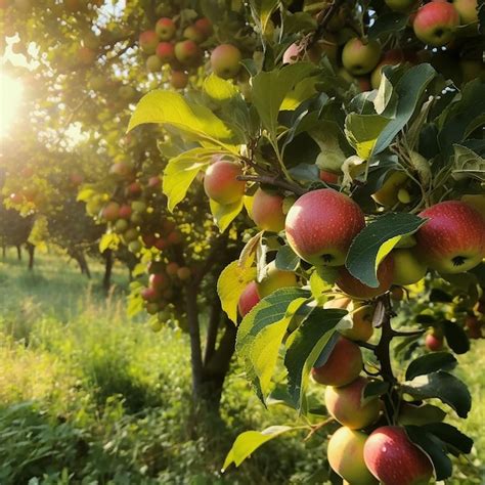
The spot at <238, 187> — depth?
34.1 inches.

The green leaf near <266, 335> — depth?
28.9 inches.

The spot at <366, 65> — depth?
36.8 inches.

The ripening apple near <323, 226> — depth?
27.8 inches.

